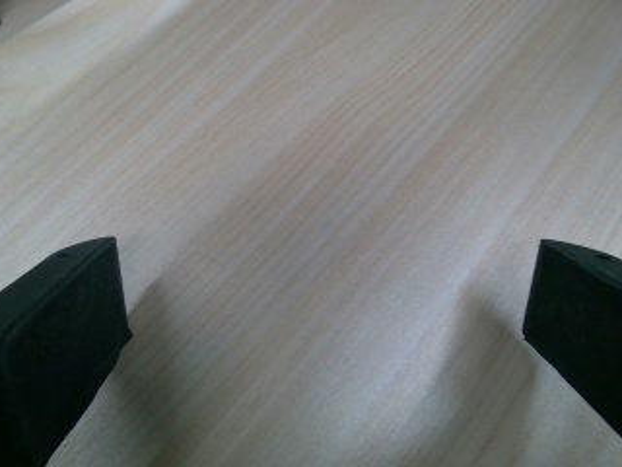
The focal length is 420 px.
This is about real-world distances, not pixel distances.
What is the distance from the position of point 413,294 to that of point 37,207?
0.332 feet

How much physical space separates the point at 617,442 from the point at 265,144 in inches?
4.21

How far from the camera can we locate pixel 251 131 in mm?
123

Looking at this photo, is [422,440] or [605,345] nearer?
[605,345]

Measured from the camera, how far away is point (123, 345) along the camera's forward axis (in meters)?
0.10

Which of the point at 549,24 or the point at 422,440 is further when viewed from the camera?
the point at 549,24

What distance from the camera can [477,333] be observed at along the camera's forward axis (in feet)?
0.35

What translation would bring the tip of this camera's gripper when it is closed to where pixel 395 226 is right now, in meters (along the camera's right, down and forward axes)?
(0.019, -0.009, 0.001)

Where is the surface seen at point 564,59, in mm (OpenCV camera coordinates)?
(85, -58, 145)

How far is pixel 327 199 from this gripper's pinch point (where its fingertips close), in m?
0.02

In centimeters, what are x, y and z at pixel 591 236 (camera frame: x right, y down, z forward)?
(7.6, 0.1, 11.9)

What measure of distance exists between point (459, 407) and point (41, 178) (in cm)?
12.3

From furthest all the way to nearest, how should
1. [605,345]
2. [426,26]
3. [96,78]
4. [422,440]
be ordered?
[426,26]
[96,78]
[422,440]
[605,345]

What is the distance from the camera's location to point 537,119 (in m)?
0.13

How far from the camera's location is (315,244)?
0.365ft

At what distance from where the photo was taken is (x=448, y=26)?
14.7cm

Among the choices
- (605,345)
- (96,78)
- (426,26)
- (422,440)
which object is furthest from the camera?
(426,26)

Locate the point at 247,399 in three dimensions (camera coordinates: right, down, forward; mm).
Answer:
(-15, 38, 95)

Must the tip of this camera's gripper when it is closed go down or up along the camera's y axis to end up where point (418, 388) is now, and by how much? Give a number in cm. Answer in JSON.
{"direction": "down", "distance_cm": 2.9}

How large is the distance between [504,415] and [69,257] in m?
0.10

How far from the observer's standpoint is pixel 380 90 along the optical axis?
0.13m

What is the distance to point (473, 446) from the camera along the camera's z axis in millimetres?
96

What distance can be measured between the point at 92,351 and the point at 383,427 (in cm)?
6.4

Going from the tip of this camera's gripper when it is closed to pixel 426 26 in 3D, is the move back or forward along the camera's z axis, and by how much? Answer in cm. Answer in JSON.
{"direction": "forward", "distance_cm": 3.2}

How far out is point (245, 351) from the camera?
9.9cm

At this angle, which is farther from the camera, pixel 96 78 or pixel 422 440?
pixel 96 78

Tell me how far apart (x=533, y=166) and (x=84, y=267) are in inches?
4.75
